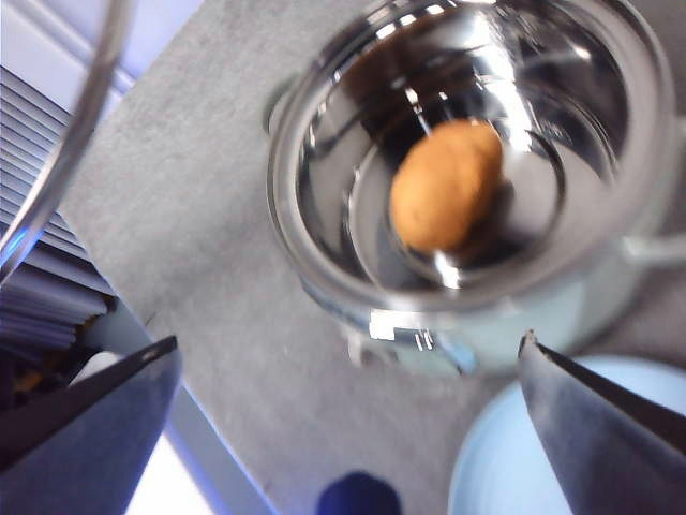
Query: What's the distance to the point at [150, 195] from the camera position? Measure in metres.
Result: 0.585
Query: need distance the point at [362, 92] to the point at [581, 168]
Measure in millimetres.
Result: 165
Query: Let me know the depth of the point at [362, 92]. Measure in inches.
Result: 14.1
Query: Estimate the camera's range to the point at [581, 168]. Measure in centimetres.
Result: 34.0
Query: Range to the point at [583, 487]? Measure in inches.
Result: 4.0
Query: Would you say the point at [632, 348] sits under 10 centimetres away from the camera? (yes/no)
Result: no
